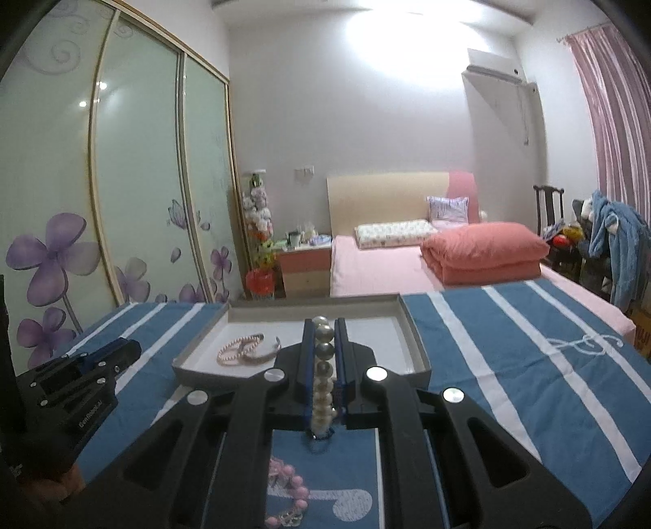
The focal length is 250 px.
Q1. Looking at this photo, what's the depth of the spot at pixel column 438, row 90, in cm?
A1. Around 187.3 cm.

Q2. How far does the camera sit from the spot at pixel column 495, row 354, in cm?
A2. Around 27.2 cm.

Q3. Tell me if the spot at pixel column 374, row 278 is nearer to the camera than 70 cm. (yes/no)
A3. No.

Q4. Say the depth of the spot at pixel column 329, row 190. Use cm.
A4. Around 220.6 cm.

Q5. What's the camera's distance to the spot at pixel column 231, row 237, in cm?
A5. Around 213.9 cm.

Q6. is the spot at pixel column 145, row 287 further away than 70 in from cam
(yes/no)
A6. No.

